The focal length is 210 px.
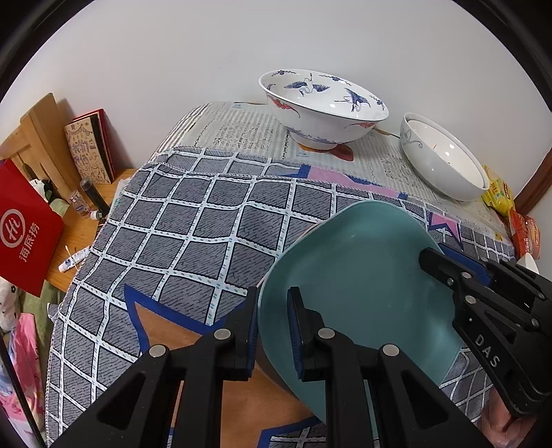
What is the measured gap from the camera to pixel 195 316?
0.14m

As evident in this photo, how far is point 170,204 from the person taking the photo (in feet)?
0.65

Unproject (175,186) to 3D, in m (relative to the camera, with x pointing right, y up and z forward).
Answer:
(-0.107, 0.059, 0.213)

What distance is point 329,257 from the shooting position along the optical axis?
5.81 inches

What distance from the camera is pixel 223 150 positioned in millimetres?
251

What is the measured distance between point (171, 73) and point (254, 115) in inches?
8.22

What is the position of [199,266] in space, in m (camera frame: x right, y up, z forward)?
(-0.056, -0.021, 0.157)

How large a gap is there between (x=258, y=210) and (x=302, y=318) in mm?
119

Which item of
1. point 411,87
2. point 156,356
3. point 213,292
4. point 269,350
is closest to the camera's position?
point 156,356

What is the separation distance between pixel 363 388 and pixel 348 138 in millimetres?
258

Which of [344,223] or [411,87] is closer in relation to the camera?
[344,223]

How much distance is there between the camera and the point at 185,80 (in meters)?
0.30

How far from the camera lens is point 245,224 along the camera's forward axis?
0.591ft

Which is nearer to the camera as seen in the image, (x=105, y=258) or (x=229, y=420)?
(x=229, y=420)

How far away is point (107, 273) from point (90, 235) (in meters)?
0.35

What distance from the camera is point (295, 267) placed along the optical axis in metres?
0.14

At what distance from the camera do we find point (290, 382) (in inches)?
4.18

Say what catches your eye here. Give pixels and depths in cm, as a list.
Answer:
- checked cloth [179, 227]: 18.5 cm
